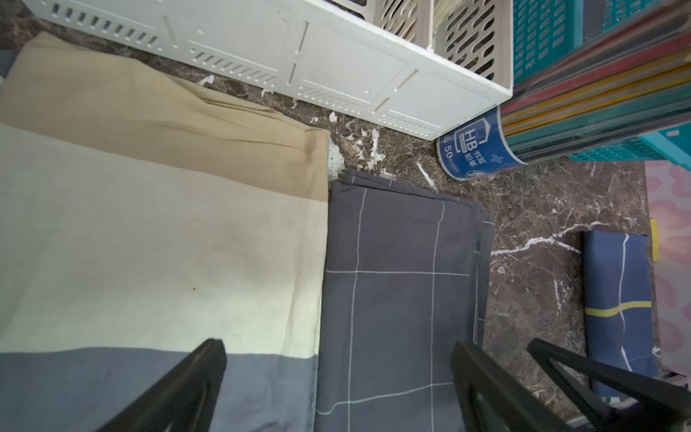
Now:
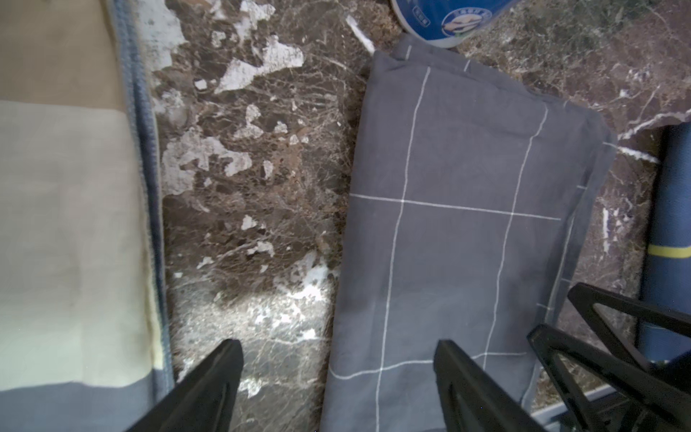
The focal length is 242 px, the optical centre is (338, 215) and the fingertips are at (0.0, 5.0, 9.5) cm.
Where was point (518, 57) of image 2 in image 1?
[498, 187]
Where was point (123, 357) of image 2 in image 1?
[309, 338]
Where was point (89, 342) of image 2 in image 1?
[293, 326]
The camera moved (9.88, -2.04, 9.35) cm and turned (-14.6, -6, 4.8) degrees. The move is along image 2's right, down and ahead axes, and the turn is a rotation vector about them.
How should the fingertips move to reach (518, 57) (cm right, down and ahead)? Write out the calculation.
Same point in image 1: (498, 187)
Lens distortion: small, but non-square pixels can throw off triangulation
Estimated depth: about 17.0 cm
Right of the camera: about 12.7 cm
Down from the camera: about -10.4 cm
From the fingertips = (right, down, depth) - fingertips = (12.7, -10.4, 17.0) - (0.0, 5.0, 9.5) = (12.7, -15.4, 7.5) cm
Between the fingers? no
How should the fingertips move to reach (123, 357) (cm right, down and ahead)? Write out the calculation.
Same point in image 1: (309, 338)
Lens distortion: small
With the camera's turn undone = (309, 338) rotated by (14.6, 6, -4.8) degrees = (343, 268)
Parallax in x = 343 - 123 = 220 px
Pixels from centre = 343 - 338 = 5 px
Depth = (focal length * move right - pixels from centre * move ahead) / parallax = (242 * 9.88 - 5 * 9.35) / 220 = (2390.96 - 46.75) / 220 = 2344.21 / 220 = 10.7 cm
Right of the camera: about -9.6 cm
Down from the camera: about 6.0 cm
From the fingertips = (right, down, depth) - fingertips = (-9.6, 6.0, 10.7) - (0.0, 5.0, 9.5) = (-9.6, 1.0, 1.2) cm
Between the fingers? no
